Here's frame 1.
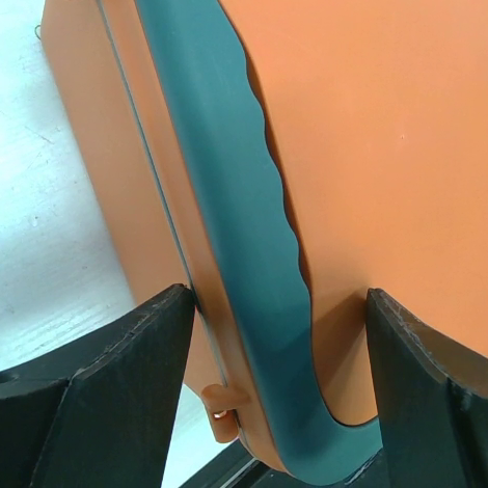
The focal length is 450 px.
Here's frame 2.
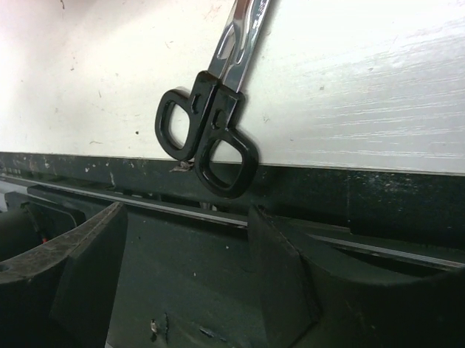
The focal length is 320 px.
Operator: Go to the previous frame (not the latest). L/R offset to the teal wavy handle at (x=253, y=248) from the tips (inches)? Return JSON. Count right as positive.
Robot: {"right_in": -0.2}
